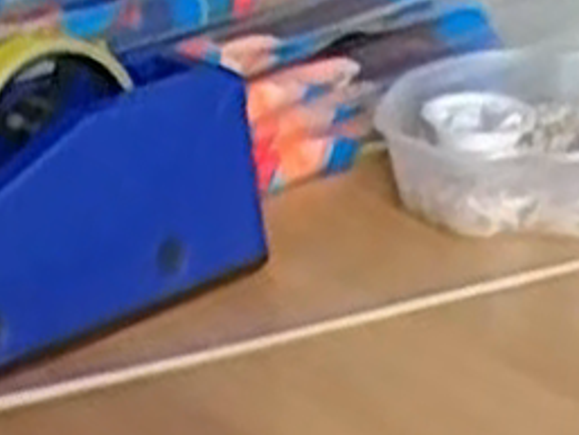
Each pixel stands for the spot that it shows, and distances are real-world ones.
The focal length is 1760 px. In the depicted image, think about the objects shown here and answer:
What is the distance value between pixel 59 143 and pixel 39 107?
0.029m

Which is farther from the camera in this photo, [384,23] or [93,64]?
[384,23]

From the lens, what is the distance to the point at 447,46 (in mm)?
994

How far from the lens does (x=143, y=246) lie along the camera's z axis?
2.564ft

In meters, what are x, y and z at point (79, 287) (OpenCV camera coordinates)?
(-0.090, 0.030, 0.762)

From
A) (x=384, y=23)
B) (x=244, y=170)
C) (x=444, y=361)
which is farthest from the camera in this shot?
(x=384, y=23)

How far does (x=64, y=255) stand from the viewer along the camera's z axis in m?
0.758

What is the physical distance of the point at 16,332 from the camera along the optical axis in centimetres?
74.9

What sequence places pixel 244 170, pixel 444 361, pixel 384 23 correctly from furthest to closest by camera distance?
1. pixel 384 23
2. pixel 244 170
3. pixel 444 361

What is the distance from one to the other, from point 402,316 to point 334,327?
3.0cm

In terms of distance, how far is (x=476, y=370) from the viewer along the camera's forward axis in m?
0.716

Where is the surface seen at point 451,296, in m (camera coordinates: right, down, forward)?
(0.072, 0.035, 0.772)

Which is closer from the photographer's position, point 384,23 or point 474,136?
point 474,136

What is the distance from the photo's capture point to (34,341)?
2.468ft

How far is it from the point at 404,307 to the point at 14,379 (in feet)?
0.569

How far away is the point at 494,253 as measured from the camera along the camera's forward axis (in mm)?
815

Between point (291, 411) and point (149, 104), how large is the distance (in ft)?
0.531

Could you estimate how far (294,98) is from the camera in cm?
92.5

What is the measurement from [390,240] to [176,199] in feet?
0.416

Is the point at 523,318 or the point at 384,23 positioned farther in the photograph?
the point at 384,23

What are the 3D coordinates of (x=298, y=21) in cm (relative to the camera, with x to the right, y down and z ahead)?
(0.5, -10.3, 93.1)

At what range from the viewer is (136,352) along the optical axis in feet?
2.486

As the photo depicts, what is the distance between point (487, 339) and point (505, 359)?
0.074 feet
